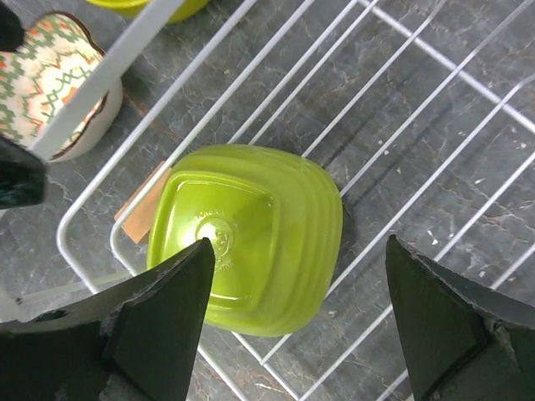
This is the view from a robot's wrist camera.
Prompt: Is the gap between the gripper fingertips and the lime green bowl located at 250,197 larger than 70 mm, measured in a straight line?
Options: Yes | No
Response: No

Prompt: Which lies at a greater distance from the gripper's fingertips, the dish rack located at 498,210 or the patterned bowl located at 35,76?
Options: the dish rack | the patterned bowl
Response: the patterned bowl

